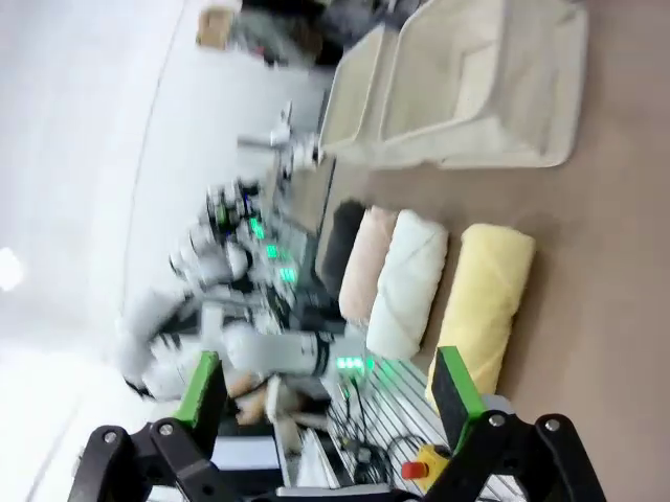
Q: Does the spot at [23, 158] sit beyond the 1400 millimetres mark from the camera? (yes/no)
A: Yes
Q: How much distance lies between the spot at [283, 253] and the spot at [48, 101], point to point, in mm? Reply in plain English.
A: About 3836 millimetres apart.
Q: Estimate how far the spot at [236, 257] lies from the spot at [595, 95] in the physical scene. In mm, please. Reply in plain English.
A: It comes to 1023 millimetres.
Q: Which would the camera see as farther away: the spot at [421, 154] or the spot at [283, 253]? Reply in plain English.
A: The spot at [283, 253] is further.
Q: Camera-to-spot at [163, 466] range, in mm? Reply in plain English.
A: Close to 89 millimetres.
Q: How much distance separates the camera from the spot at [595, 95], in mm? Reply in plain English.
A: Roughly 315 millimetres.
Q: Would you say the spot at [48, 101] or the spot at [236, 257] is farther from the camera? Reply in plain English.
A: It's the spot at [48, 101].
